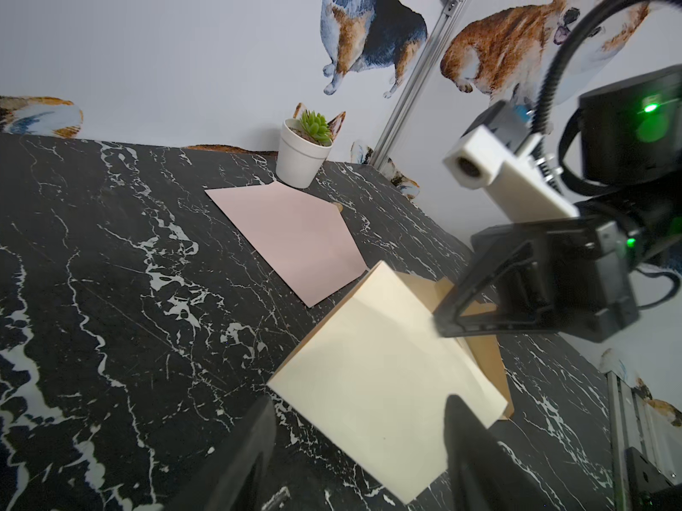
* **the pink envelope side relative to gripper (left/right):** left
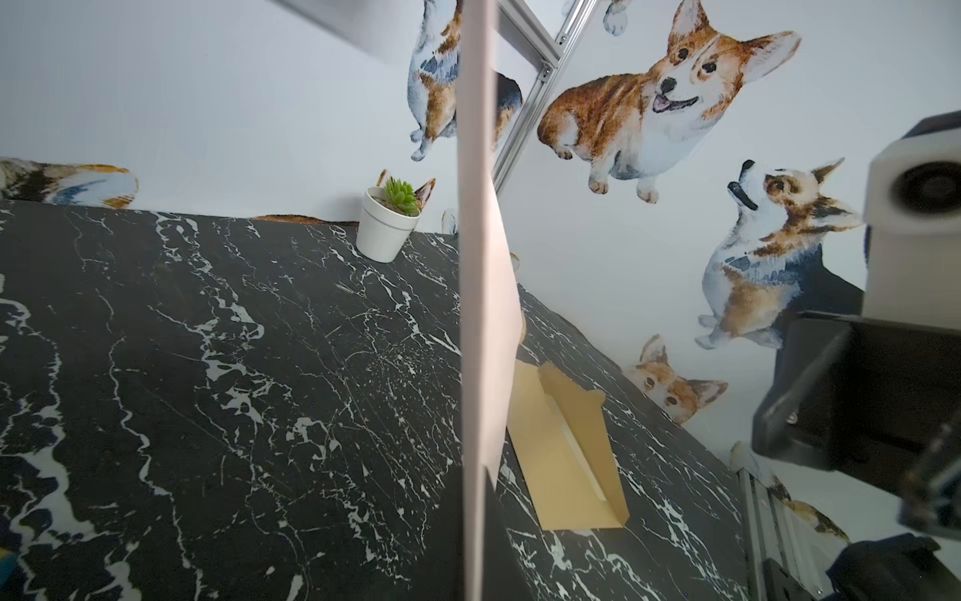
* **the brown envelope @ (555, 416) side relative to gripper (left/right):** right
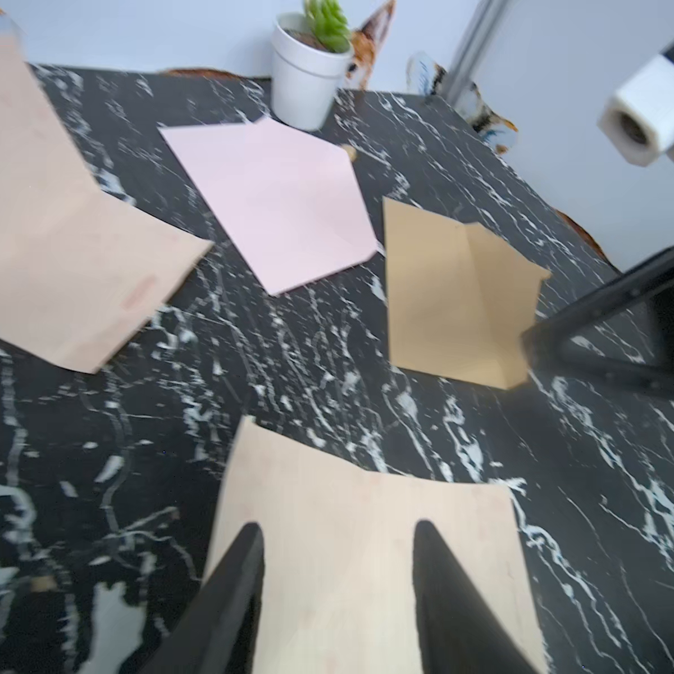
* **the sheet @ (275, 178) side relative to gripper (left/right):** left
